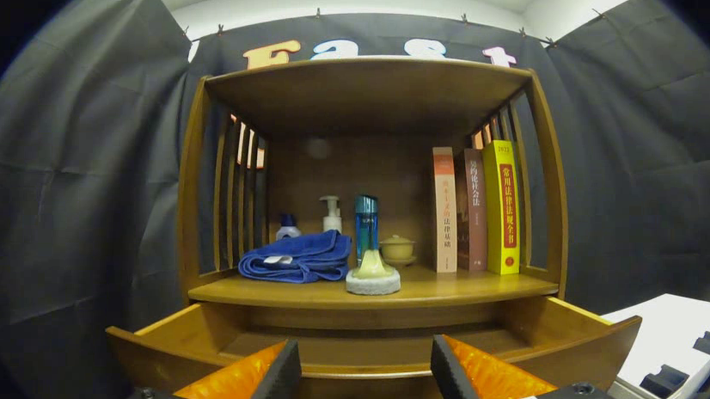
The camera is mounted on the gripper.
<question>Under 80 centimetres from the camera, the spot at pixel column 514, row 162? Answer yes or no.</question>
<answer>Yes</answer>
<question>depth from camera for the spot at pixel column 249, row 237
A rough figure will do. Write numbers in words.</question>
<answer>Sixty centimetres</answer>
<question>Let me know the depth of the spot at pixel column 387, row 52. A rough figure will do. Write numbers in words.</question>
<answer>One hundred twenty-two centimetres</answer>
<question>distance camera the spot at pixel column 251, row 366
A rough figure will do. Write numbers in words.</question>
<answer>Ten centimetres</answer>
